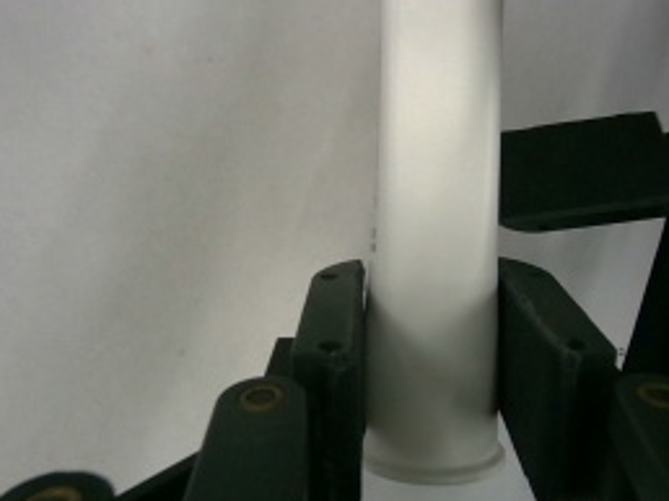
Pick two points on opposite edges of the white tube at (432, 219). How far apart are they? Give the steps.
Real size ~ 1.7 cm
Opposite edges: (379, 219), (496, 219)
Size in pixels = 496 - 379 = 117 px
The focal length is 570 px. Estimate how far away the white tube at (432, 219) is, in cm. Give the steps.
Depth = focal length * real size / size in pixels = 570 * 1.7 / 117 = 8.3 cm
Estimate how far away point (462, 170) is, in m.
0.080
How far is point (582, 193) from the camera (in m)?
0.126
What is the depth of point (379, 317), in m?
0.084
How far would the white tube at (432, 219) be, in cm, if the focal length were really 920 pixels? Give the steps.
Depth = focal length * real size / size in pixels = 920 * 1.7 / 117 = 13.4 cm
